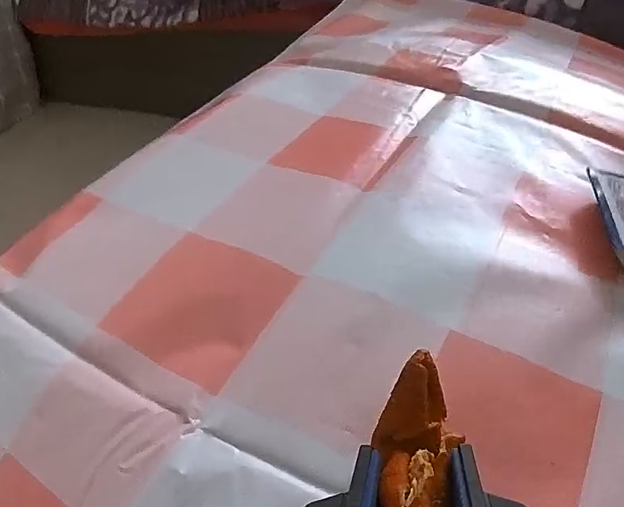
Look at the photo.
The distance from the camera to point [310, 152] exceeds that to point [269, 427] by 106 millimetres.
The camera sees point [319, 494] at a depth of 119 millimetres.
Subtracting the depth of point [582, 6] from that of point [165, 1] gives 276 millimetres.
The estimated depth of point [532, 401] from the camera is 134 millimetres.
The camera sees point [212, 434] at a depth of 135 millimetres.
